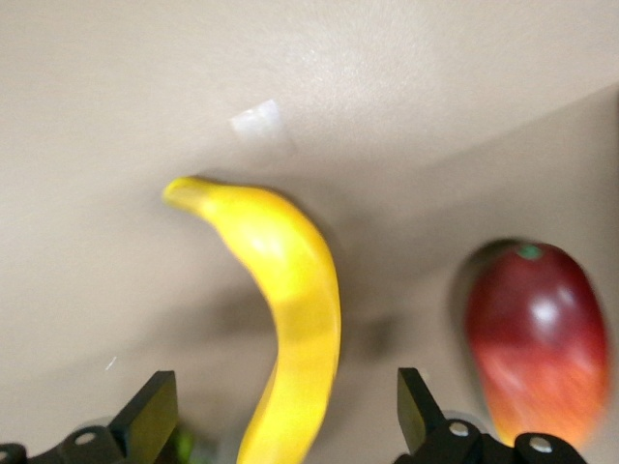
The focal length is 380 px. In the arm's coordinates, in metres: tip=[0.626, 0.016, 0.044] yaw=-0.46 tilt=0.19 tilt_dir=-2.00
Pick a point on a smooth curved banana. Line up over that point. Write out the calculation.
Smooth curved banana: at (291, 320)
Going straight down, the gripper lands at: (290, 359)
Error right in the picture ≈ 0.001 m
Error up in the picture ≈ 0.020 m
Picture right, in the arm's axes = (cos(yaw), sin(yaw)) = (cos(-0.46), sin(-0.46)) = (0.896, -0.444)
Picture up, in the arm's axes = (-sin(yaw), cos(yaw)) = (0.444, 0.896)
Move = error right × picture right + error up × picture up = 0.001 × (0.896, -0.444) + 0.020 × (0.444, 0.896) = (0.010, 0.017) m
New position = tip + move = (0.626, 0.016) + (0.010, 0.017) = (0.636, 0.033) m
Length of the move = √(0.010² + 0.017²) = 0.01972 m
Already lined up (within 0.02 m)? 0.01972 < 0.02, so yes
